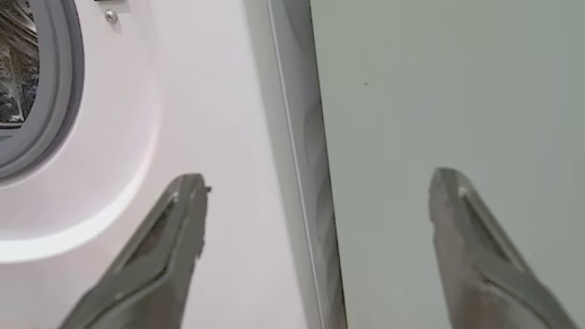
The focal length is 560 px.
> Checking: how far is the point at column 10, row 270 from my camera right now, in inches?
21.8 in
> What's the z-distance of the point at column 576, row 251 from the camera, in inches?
16.9 in
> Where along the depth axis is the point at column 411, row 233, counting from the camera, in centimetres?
44.2 cm
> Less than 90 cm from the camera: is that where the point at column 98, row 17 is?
Yes
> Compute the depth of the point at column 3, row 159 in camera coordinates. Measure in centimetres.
48.8 cm
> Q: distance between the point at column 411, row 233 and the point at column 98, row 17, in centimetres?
28.6 cm
